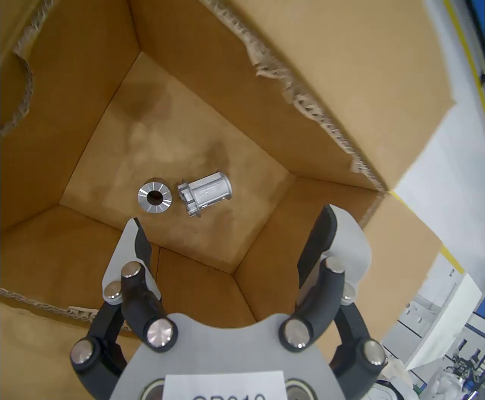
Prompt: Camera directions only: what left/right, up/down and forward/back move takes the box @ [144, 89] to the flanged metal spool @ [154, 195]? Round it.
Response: 1 centimetre right / 14 centimetres down / 1 centimetre forward.

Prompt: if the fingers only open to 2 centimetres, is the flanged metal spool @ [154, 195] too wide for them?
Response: Yes.

